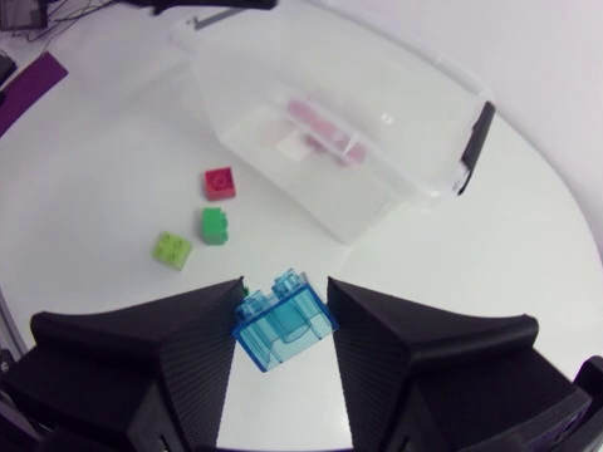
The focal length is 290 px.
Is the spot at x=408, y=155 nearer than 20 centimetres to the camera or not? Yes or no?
No

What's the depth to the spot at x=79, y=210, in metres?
I'd say 0.294 metres.

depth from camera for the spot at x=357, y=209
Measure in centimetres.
Somewhere near 34.3 centimetres.

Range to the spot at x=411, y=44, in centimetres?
23.9 centimetres from the camera.

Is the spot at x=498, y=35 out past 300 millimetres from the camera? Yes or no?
Yes

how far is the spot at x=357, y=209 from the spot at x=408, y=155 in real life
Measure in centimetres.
~9.8 centimetres

